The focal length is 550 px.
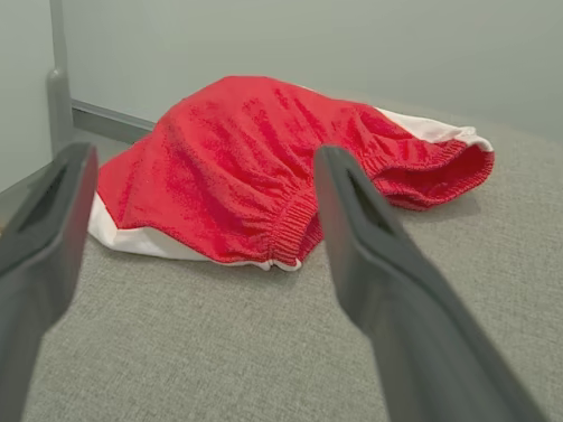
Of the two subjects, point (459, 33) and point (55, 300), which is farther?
point (459, 33)

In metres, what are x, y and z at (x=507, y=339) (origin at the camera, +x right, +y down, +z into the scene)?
(0.114, 0.065, 0.314)

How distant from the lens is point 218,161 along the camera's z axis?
13.11 inches

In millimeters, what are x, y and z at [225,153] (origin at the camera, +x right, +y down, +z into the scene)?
(-35, -36, 338)

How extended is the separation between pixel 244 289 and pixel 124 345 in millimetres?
74

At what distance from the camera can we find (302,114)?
0.38m

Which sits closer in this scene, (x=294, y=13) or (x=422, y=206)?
(x=422, y=206)

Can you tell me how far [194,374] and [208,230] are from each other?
0.08m

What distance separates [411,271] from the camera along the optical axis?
82mm

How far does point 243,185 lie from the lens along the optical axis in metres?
0.32

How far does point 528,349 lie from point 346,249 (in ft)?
0.84

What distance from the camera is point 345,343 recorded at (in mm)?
301

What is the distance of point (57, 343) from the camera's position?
11.05 inches

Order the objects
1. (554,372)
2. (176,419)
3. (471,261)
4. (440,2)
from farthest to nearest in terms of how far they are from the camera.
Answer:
(440,2) > (471,261) > (554,372) > (176,419)

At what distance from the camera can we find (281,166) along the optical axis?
34.3 cm

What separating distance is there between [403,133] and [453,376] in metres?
0.34

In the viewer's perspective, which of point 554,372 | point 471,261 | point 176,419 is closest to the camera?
point 176,419

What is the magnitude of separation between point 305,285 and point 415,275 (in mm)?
247

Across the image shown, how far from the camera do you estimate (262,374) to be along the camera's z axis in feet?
0.92

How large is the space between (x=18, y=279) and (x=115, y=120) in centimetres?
106.9

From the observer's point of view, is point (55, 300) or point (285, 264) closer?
point (55, 300)

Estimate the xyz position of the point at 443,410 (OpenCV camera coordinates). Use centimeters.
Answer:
(1.8, 2.2, 7.0)

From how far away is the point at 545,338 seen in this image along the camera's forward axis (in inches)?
12.49
